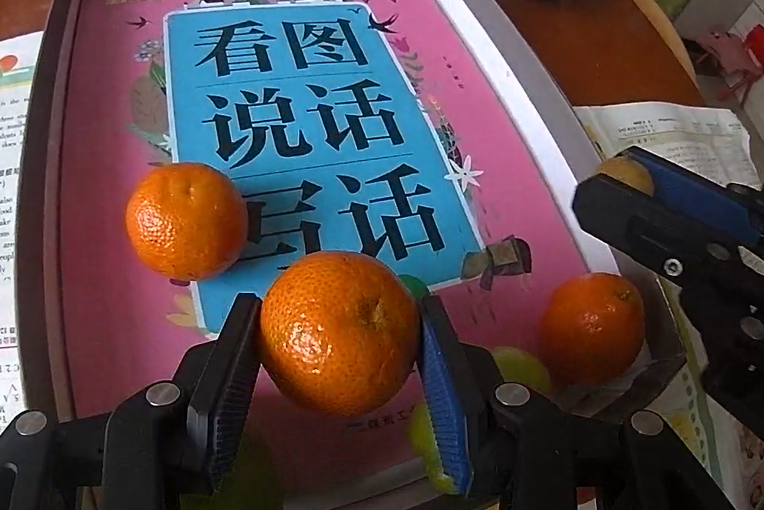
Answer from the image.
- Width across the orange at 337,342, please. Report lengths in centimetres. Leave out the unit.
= 3.8
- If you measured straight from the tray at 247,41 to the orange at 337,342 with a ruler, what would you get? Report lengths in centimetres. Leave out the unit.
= 16.6
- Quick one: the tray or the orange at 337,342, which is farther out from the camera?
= tray
